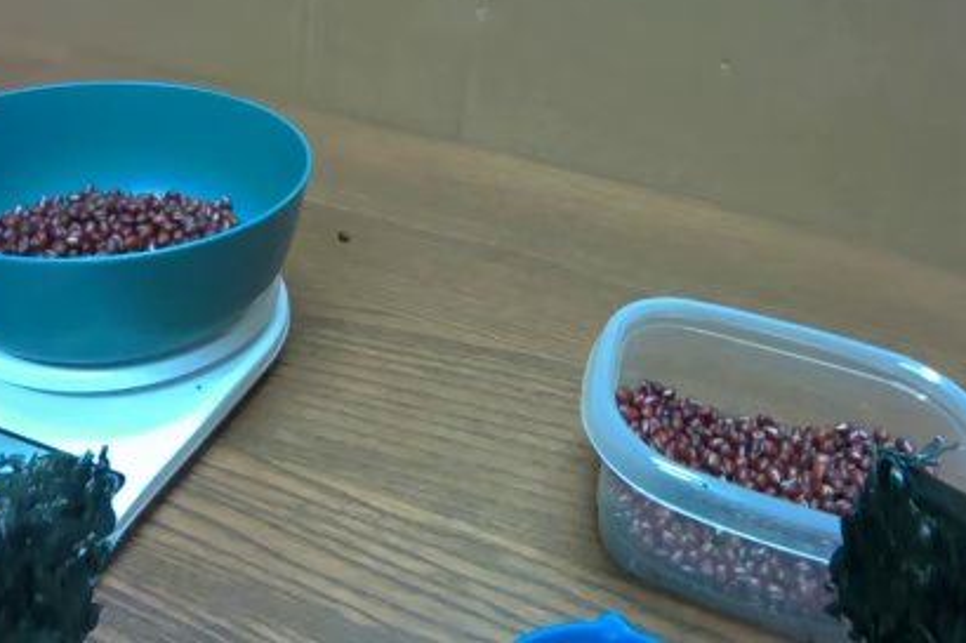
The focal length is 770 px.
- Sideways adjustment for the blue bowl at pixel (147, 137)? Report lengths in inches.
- 7.0 inches left
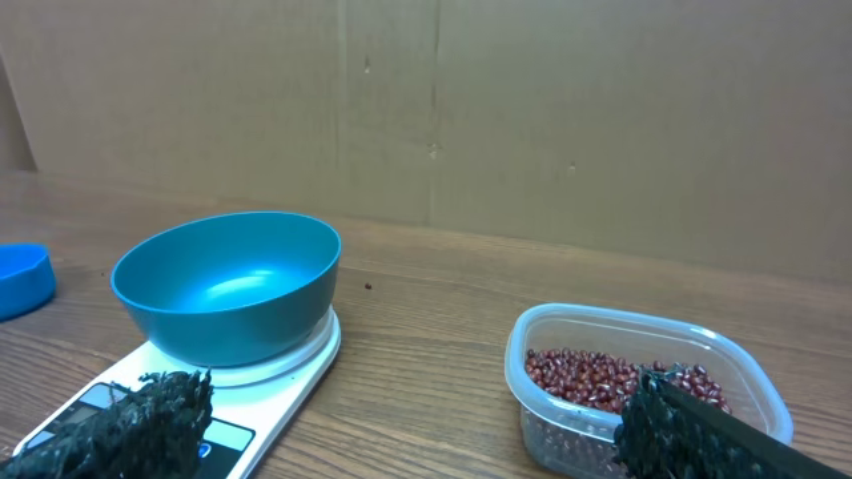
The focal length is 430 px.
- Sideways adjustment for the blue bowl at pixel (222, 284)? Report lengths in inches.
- 7.3 inches left
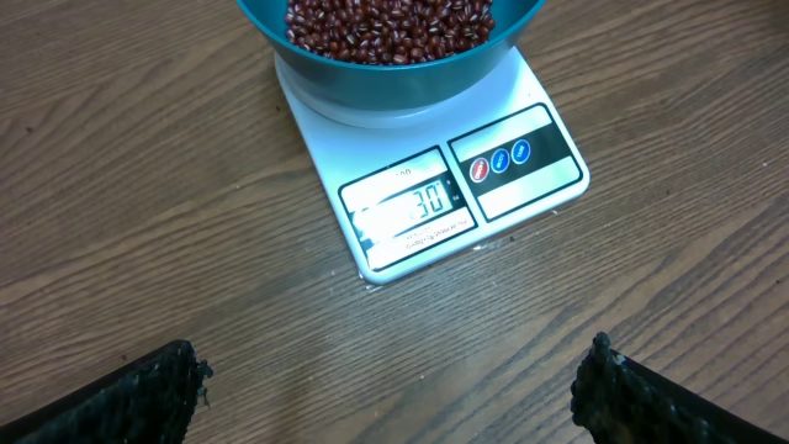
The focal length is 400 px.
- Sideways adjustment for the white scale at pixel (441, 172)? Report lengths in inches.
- 1.1 inches right
